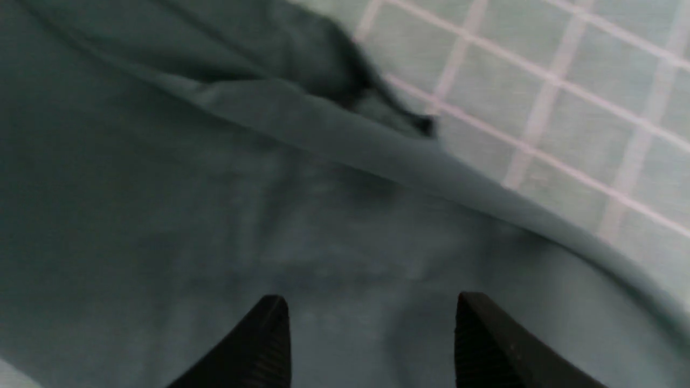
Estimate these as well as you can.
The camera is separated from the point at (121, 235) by 23.6 centimetres.
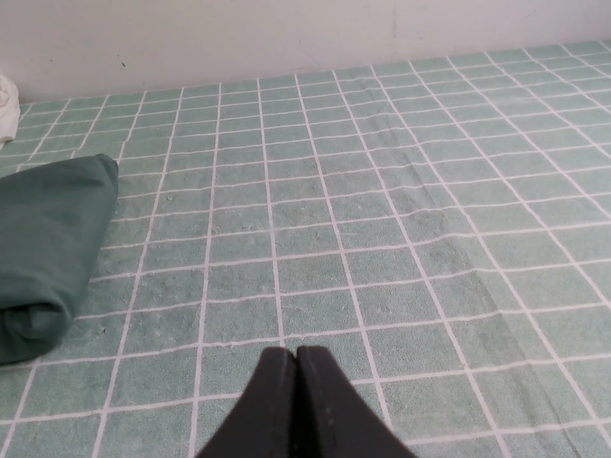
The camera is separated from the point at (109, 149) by 58.5 centimetres.
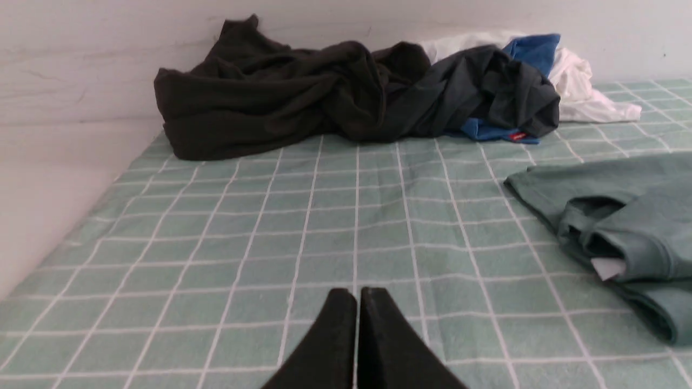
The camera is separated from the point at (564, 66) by 65.6 centimetres.
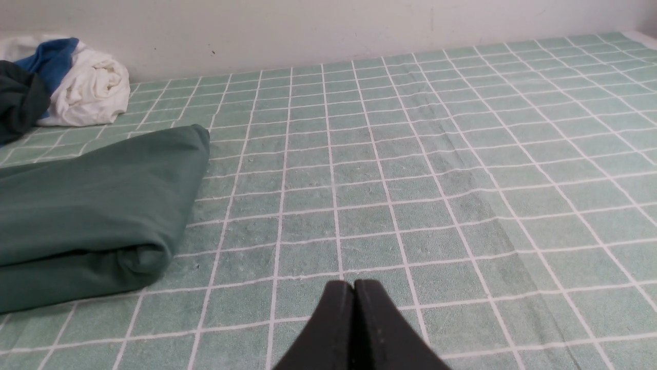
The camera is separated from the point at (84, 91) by 64.6 centimetres.
